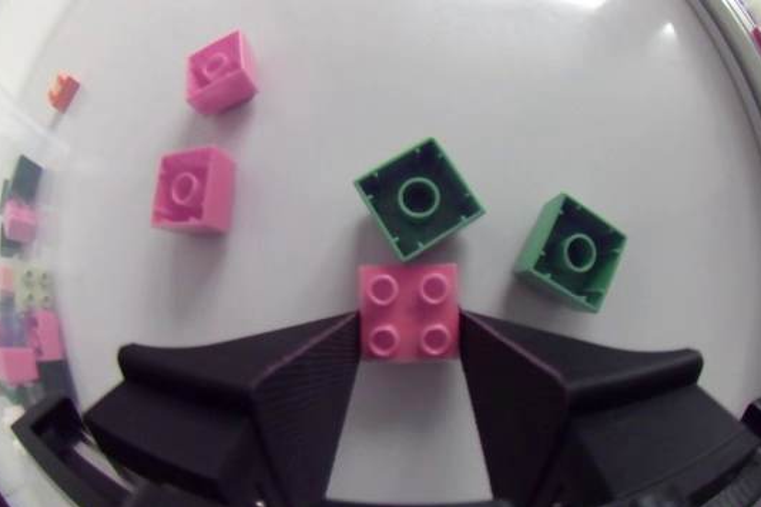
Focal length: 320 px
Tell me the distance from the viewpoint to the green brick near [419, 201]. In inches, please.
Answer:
The green brick near [419, 201] sits about 4.4 in away.
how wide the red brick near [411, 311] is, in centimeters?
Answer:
Close to 3.1 cm.
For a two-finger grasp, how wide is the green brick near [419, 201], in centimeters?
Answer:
Somewhere near 3.2 cm.
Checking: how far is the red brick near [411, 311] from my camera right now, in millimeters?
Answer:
That's 99 mm.
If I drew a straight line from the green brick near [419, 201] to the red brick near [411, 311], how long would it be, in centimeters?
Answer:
roughly 3.8 cm
